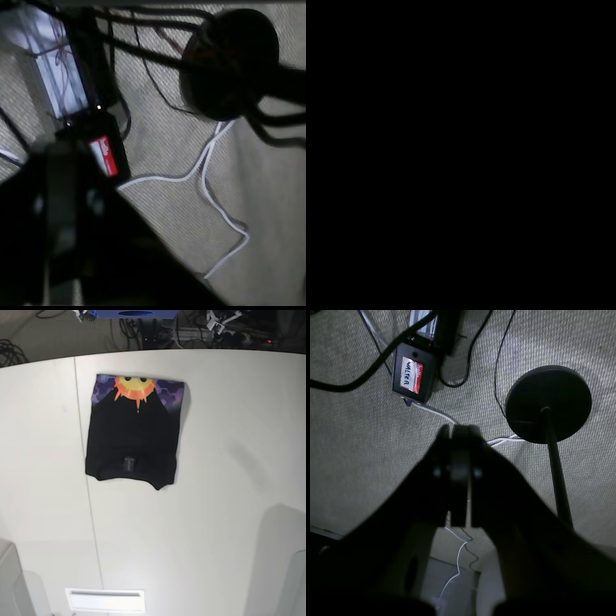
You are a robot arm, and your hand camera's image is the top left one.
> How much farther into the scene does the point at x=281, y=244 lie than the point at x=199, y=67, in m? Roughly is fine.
Approximately 0.35 meters.
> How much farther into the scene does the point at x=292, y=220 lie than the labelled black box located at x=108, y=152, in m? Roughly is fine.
Approximately 0.49 meters.
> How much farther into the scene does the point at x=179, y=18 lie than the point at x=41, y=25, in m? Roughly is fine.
Approximately 0.21 meters.
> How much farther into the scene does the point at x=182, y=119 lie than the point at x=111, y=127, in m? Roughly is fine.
Approximately 0.21 meters.
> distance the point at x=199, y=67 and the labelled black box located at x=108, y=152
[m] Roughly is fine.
0.28 meters or so.
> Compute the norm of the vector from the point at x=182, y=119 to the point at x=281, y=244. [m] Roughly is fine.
About 0.53 meters.
